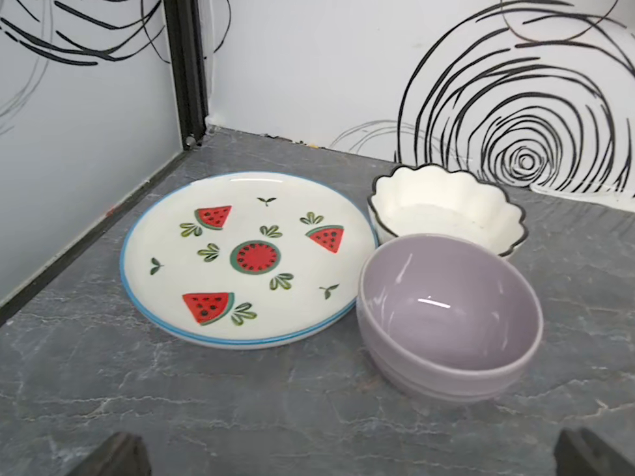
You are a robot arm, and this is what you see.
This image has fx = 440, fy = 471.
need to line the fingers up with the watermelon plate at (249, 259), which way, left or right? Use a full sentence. In the photo, the watermelon plate at (249, 259) is found to the left of the gripper.
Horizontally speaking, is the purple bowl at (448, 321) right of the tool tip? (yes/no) yes
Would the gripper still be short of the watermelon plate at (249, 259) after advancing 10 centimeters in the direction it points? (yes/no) yes
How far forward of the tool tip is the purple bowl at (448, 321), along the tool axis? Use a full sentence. The axial distance from the jaws to the purple bowl at (448, 321) is 18 centimeters.
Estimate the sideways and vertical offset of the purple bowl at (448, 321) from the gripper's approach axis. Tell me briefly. You'd move 7 centimeters to the right and 12 centimeters down.
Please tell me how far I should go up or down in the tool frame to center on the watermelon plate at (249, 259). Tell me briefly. Move the gripper 12 centimeters down.
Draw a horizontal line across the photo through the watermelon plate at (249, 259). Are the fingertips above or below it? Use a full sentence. In the photo, the fingertips are below the watermelon plate at (249, 259).
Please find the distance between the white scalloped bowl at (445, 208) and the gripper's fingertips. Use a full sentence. The gap from the gripper tips to the white scalloped bowl at (445, 208) is around 37 centimeters.
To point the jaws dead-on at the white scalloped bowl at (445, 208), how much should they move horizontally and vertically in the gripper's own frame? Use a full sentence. Move the gripper 10 centimeters to the right and 12 centimeters down.
